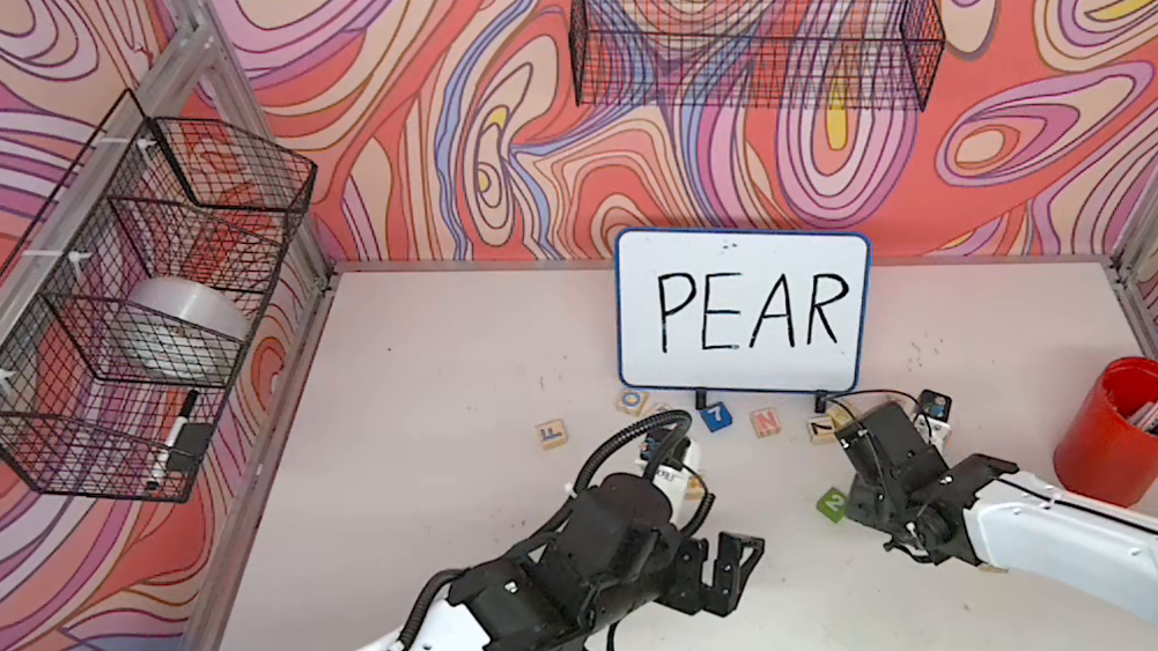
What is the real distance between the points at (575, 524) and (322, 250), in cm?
82.1
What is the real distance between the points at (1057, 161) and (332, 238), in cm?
101.9
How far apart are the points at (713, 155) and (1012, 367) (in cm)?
48.5
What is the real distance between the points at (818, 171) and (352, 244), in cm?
67.7
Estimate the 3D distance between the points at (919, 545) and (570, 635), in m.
0.287
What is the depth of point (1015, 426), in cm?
105.6
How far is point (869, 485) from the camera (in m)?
0.749
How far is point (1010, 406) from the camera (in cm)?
107.7
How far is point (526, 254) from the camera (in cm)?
125.7
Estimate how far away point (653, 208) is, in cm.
119.5
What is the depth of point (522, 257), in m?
1.256
